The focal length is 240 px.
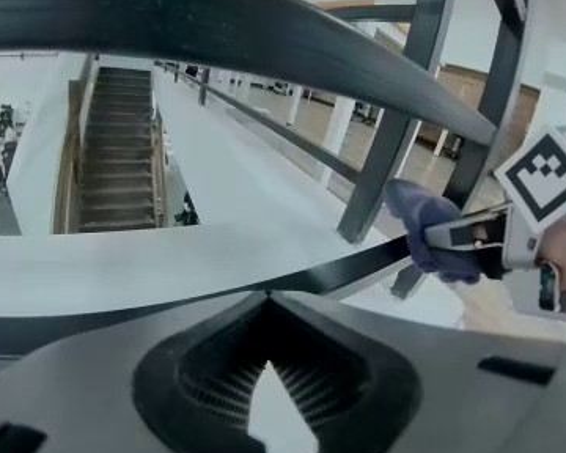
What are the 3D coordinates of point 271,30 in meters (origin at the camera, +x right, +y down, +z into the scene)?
(-0.006, -0.130, 0.125)

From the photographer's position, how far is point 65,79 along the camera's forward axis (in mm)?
2067

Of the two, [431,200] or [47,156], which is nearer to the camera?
[431,200]

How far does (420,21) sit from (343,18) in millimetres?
218

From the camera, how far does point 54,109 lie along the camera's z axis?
1.90m

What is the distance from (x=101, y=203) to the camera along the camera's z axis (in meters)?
3.07

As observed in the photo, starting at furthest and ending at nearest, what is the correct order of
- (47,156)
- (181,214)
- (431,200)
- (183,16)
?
(181,214), (47,156), (431,200), (183,16)

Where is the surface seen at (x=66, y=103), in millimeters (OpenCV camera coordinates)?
(-3059, -1590, 2277)

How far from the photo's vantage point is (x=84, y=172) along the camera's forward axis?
299.5 cm

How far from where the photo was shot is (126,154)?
344.7 centimetres

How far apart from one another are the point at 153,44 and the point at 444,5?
471 millimetres

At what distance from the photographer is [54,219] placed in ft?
6.95

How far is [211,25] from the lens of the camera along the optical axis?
12.0cm

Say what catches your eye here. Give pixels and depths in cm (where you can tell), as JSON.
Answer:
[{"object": "rail", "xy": [71, 7]}, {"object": "stairway", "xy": [117, 147], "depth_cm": 338.0}]

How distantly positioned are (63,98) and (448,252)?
158.69 inches

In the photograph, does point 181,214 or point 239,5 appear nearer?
point 239,5

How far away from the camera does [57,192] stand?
221.4cm

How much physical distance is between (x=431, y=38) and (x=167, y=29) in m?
0.43
